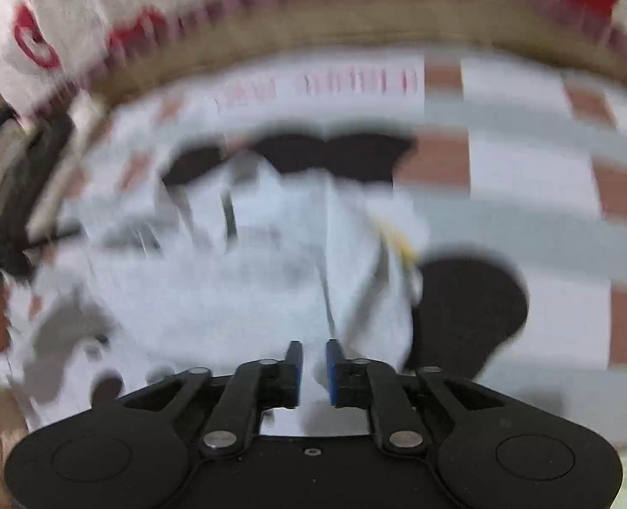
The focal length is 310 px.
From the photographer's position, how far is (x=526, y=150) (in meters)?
0.26

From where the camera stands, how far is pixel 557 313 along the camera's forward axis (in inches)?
7.83

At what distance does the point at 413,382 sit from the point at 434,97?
334 mm

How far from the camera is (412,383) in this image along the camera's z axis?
8.4 cm

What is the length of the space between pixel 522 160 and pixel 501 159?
0.93 inches

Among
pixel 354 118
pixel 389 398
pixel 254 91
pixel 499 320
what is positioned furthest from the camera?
pixel 254 91

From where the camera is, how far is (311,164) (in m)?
0.33

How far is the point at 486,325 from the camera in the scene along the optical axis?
0.717 feet

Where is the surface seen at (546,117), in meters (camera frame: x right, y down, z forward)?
(0.259, -0.160, 0.258)

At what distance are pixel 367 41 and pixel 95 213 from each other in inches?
20.41

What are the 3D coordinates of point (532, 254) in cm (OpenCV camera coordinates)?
(18.7, -0.3, 22.3)

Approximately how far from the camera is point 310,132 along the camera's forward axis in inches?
13.65

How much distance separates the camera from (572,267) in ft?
0.67

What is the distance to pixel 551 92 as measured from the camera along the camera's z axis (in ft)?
0.87

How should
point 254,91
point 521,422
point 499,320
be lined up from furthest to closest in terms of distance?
point 254,91, point 499,320, point 521,422

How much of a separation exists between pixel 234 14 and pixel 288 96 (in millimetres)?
167

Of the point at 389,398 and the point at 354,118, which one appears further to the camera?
the point at 354,118

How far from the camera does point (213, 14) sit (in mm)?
354

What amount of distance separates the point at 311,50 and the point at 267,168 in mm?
230

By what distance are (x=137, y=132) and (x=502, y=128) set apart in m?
0.59

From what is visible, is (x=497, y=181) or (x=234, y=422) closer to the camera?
(x=234, y=422)

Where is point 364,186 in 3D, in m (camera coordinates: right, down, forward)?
(0.049, -0.066, 0.298)

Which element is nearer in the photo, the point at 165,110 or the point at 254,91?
the point at 254,91
